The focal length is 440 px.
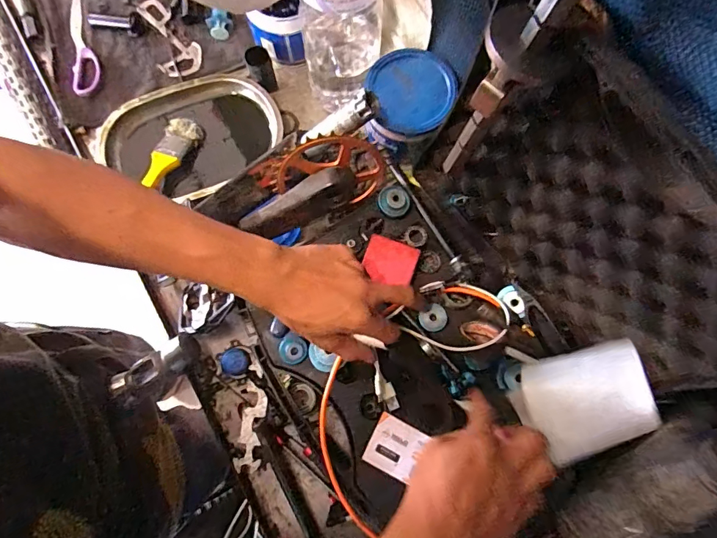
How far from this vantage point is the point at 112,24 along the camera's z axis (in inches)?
23.21

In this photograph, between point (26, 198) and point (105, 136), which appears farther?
point (105, 136)

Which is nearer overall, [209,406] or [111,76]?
[209,406]

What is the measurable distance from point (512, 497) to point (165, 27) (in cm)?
69.5

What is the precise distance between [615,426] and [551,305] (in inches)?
5.46

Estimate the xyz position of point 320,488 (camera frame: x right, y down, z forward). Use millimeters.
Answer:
(-42, 240, 484)

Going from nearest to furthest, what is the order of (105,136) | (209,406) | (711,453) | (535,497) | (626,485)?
1. (711,453)
2. (626,485)
3. (535,497)
4. (209,406)
5. (105,136)

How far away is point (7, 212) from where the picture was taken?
1.017 feet

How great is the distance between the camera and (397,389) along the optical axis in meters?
0.459

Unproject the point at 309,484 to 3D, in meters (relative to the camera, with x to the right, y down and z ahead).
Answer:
(-0.054, 0.236, 0.485)

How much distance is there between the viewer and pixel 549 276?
464 mm

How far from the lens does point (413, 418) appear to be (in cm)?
44.6

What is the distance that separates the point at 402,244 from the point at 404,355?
0.123 metres

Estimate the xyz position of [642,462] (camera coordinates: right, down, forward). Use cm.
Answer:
(22.2, 15.1, 34.5)

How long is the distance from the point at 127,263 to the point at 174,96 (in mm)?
303

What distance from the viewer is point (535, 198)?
0.427 m

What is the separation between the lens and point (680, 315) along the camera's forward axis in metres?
0.356

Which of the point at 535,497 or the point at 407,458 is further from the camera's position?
the point at 407,458

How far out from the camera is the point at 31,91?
932mm

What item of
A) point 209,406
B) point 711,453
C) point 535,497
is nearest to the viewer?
point 711,453

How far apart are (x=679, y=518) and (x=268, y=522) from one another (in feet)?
1.239

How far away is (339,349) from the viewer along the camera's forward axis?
0.426 m

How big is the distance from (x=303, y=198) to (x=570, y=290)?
0.961ft
